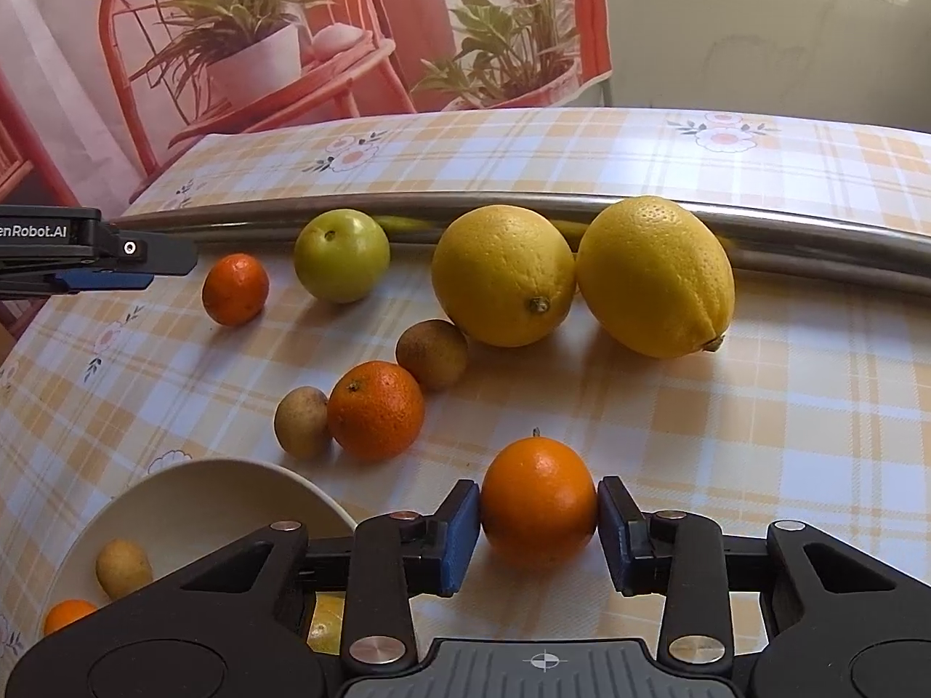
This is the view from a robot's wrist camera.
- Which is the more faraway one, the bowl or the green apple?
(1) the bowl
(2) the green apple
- 2
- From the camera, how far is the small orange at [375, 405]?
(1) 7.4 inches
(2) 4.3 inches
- 1
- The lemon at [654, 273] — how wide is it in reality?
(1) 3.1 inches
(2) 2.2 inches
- 2
